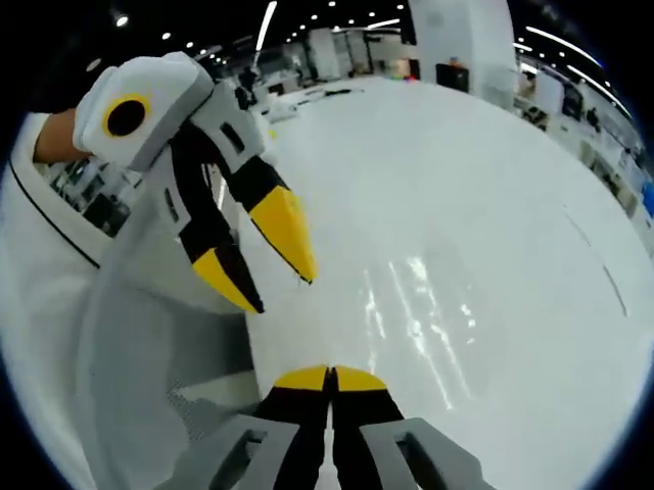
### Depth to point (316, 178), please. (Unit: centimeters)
The camera is 37.8 centimeters from point (316, 178).

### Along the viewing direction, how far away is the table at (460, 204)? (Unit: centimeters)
About 27.4 centimeters.

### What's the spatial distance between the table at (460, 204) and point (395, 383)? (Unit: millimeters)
It comes to 262 millimeters.

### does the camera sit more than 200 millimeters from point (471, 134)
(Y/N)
Y

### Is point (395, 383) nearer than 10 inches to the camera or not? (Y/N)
Y

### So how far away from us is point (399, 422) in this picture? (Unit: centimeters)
Maybe 5.2 centimeters.

